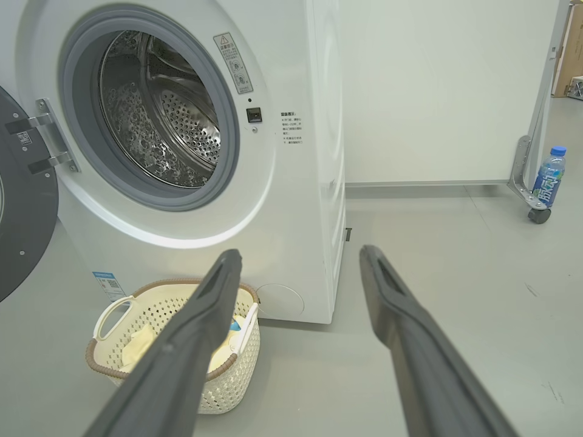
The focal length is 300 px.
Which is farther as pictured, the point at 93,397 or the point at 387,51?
the point at 387,51

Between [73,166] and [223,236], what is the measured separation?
1.059 ft

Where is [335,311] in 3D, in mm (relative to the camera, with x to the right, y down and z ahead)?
(102, 216, 698)

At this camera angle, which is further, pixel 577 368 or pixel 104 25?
pixel 577 368

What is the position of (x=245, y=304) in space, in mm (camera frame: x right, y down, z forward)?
(-93, 174, 608)

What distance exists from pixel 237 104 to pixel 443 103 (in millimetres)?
771

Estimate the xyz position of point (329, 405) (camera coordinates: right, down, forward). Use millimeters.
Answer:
(66, 326, 521)

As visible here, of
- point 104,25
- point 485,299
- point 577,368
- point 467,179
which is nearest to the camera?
point 104,25

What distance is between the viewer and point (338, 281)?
0.785 meters

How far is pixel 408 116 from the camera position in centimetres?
97.8

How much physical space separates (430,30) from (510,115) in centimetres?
37.0

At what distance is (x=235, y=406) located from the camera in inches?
21.14

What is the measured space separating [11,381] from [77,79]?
2.141ft

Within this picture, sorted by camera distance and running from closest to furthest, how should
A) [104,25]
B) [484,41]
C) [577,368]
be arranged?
[104,25], [577,368], [484,41]

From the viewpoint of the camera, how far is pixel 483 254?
0.807 meters

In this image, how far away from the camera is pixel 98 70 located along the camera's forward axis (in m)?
0.530

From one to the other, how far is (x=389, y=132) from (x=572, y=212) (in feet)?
2.100

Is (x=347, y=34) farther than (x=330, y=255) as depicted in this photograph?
Yes

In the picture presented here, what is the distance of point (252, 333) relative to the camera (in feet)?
1.810

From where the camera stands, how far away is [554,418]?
0.449 meters

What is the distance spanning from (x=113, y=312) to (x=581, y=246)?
116.1 cm

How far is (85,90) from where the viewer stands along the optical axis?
0.522m

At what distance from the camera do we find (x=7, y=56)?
0.480 m
